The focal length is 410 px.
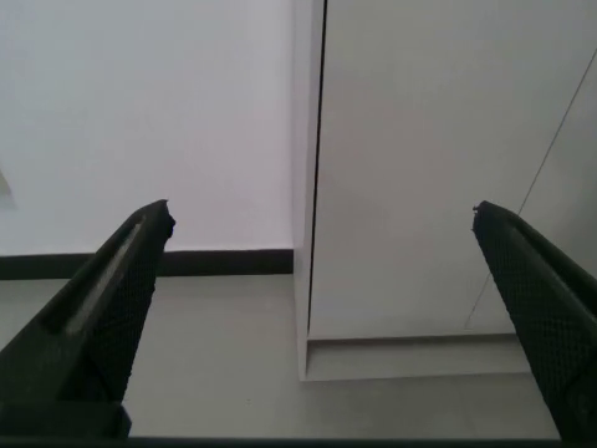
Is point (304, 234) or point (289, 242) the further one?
point (289, 242)

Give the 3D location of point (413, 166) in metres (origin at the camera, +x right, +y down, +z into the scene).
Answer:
(0.111, -0.056, 0.400)

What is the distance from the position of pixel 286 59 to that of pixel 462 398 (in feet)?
1.952

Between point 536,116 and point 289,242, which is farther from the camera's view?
point 289,242

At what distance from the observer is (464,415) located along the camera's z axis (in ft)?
2.101

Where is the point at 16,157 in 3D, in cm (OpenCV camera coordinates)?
(-44.9, -10.6, 63.2)

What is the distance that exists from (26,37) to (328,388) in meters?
0.674

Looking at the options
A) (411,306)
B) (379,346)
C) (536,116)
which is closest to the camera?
(536,116)

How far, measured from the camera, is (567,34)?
0.334 meters

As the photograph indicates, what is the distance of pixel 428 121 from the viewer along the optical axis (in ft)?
1.217

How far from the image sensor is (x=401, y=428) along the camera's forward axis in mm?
619

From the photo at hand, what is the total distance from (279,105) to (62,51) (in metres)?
0.306

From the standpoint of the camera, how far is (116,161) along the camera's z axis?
25.55 inches

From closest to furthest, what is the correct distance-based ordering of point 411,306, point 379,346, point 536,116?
point 536,116, point 411,306, point 379,346

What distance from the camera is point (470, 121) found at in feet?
1.230

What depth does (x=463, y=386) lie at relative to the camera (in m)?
0.675

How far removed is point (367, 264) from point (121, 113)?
42.6cm

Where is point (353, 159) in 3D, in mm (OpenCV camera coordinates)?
(51, -61, 388)

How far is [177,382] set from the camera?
649 millimetres

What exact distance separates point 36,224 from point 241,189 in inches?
14.68

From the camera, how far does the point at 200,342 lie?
2.304ft

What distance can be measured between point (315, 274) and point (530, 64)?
0.979 ft

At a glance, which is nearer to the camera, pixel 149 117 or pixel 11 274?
pixel 149 117
